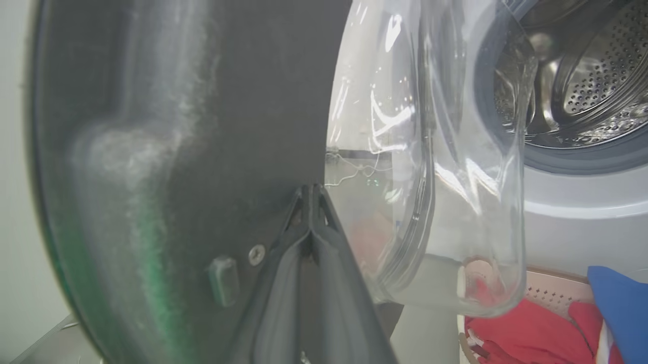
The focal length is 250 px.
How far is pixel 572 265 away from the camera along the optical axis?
47.1 centimetres

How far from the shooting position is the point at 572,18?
1.825 ft

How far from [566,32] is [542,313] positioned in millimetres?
663

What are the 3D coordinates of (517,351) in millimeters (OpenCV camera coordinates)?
(313, 286, 377)

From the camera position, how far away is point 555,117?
68.4 cm

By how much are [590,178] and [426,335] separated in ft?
1.42

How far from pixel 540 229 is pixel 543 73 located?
1.501 feet

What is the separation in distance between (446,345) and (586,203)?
381 millimetres

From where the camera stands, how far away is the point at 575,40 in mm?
577

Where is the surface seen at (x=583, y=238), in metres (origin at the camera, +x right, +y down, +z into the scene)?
(0.490, 0.121, 0.437)

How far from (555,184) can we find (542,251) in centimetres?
15.1

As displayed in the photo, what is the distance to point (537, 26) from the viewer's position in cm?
59.4

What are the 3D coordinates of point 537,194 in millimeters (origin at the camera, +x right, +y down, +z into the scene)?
(408, 39, 454)

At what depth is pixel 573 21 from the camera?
55.9cm

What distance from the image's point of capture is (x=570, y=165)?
16.11 inches

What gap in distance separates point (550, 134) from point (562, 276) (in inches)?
18.08

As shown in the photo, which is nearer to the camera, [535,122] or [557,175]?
[557,175]

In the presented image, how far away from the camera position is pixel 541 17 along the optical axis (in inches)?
22.74

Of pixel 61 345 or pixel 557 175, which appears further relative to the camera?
pixel 61 345

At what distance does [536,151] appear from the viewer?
16.89 inches
